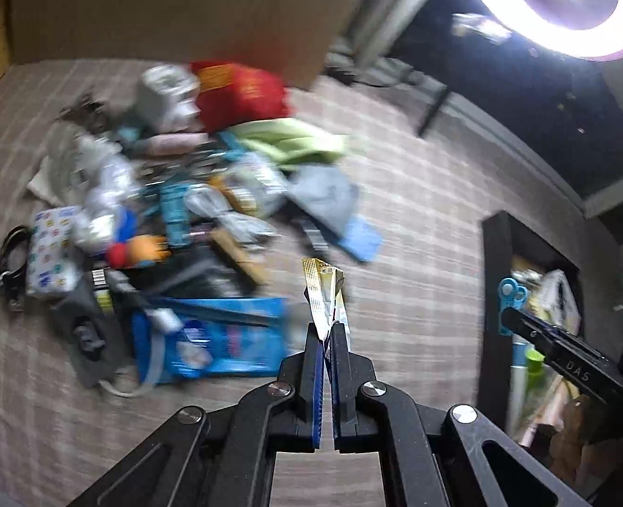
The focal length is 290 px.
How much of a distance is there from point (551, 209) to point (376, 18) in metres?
0.573

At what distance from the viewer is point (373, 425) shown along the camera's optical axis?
6.4cm

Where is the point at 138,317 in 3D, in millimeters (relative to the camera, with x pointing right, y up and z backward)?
(-127, -46, -180)

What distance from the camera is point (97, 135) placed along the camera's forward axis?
8.31 inches

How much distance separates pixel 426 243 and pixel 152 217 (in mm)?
286

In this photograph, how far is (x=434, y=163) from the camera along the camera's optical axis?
37.1 cm

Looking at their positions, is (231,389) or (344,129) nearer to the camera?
(231,389)

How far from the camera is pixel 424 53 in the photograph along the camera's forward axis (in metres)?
0.374

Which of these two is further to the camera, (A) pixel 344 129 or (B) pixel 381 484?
(A) pixel 344 129

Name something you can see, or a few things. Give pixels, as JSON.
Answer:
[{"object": "thin gold-and-white sachet", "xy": [325, 287]}]

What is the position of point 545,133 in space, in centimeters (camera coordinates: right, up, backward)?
(54.3, 28.5, -46.0)

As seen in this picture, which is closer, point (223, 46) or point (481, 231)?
point (223, 46)

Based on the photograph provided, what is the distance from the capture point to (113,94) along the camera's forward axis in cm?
23.9

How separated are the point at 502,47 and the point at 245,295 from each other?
1.840 ft

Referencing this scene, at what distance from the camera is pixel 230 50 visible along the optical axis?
0.275 m

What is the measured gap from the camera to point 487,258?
333mm

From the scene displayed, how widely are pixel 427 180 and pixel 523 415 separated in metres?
0.342

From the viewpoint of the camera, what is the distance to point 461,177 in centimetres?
38.3
